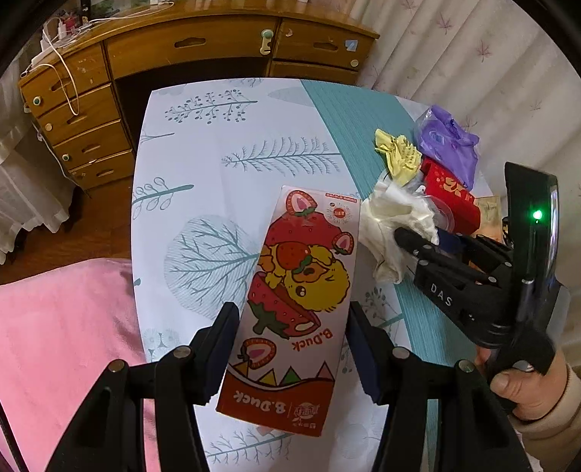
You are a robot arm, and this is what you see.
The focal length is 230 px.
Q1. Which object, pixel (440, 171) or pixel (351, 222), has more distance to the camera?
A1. pixel (440, 171)

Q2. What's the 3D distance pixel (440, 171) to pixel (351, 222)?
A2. 0.238 meters

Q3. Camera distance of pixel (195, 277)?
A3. 0.185 meters

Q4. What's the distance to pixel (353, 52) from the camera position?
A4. 0.596 meters

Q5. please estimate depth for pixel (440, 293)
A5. 0.121 meters

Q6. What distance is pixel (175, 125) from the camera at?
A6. 0.247 meters

